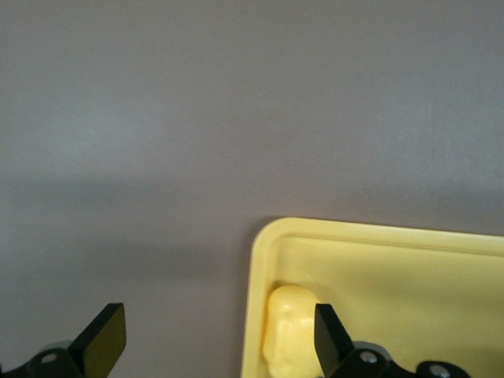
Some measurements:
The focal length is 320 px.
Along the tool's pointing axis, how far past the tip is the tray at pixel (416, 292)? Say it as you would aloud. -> Sixteen centimetres.
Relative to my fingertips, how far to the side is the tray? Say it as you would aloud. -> Right: nineteen centimetres.
